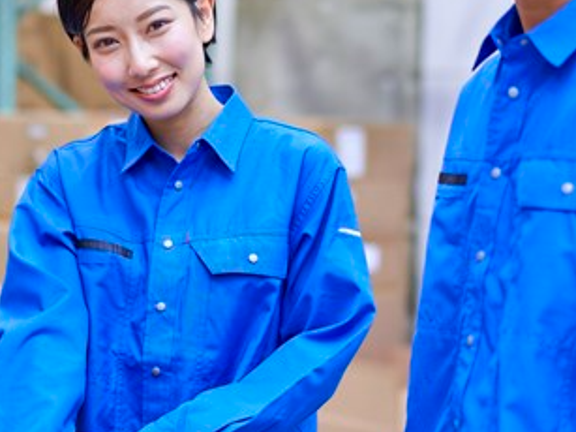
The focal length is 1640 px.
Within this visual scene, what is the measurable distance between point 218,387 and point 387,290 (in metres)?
3.51

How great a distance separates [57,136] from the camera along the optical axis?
222 inches

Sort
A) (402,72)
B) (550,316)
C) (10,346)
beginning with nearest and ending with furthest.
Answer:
1. (550,316)
2. (10,346)
3. (402,72)

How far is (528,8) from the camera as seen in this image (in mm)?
1737

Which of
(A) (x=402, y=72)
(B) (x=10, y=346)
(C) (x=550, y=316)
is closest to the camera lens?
(C) (x=550, y=316)

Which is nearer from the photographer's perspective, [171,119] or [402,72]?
[171,119]

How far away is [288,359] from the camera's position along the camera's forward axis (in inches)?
79.2

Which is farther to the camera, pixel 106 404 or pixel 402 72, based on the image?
pixel 402 72

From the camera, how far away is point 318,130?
531cm

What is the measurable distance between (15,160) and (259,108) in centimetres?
93

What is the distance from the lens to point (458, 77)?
589cm

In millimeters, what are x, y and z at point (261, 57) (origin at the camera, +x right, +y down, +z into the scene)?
(-97, -583, 6015)

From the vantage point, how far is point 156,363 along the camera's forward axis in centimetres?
213

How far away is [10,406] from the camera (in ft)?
6.36

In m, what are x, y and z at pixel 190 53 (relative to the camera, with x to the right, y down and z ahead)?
(-0.13, -0.21, 2.14)

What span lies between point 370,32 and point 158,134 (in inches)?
154

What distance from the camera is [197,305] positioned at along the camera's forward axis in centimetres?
213

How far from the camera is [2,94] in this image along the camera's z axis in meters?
6.04

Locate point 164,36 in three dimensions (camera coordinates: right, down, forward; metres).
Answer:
(-0.16, -0.23, 2.11)

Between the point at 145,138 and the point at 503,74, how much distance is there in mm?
610

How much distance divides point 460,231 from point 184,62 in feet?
1.79

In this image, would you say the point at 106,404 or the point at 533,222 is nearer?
the point at 533,222

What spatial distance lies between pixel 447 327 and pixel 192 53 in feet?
1.98
